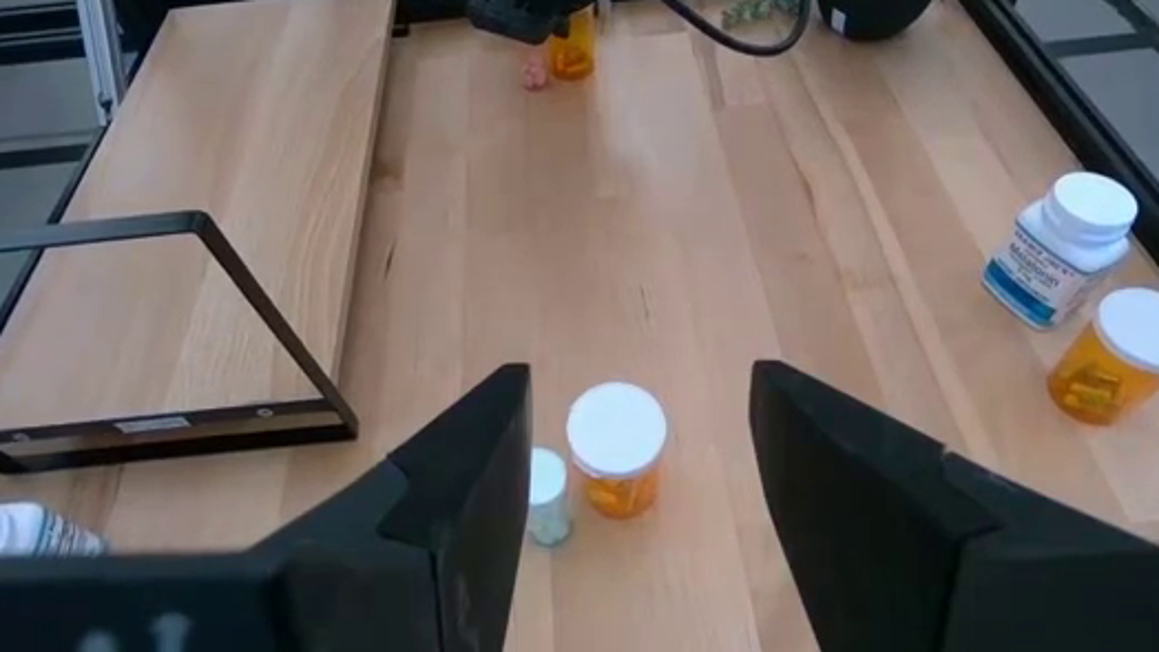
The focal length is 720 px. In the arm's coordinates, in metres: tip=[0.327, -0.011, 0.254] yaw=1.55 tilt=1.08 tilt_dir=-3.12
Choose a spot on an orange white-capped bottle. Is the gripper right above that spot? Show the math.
Orange white-capped bottle: pixel (618, 447)
Where the gripper would land: below the image
Error right in the image ≈ -0.011 m
Error up in the image ≈ 0.093 m
Image right, in the arm's axes = (cos(yaw), sin(yaw)) = (cos(1.55), sin(1.55)) = (0.021, 1.000)
Image up, in the arm's axes = (-sin(yaw), cos(yaw)) = (-1.000, 0.021)
Move = error right × image right + error up × image up = -0.011 × (0.021, 1.000) + 0.093 × (-1.000, 0.021) = (-0.093, -0.009) m
Goal = tip + move = (0.327, -0.011) + (-0.093, -0.009) = (0.234, -0.020) m
Length of the move = √((-0.093)² + (-0.009)²) = 0.093 m
Lined up (within 0.02 m)? 0.093 ≥ 0.02, so no
